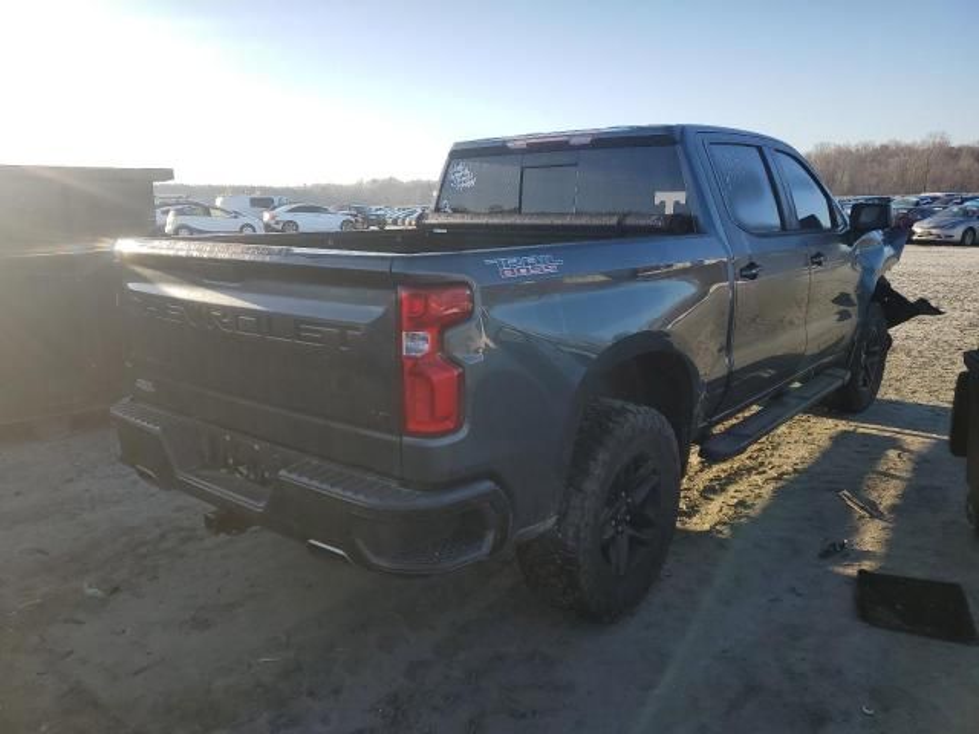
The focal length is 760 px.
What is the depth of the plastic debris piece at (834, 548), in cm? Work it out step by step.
Endpoints: (818, 554), (850, 544)
Physical size ~ 17.4 cm
Size in pixels = sqrt((850 - 818)**2 + (554 - 544)**2) = 34 px
Distance = focal length * physical size / size in pixels = 760 * 17.4 / 34 = 388.9 cm
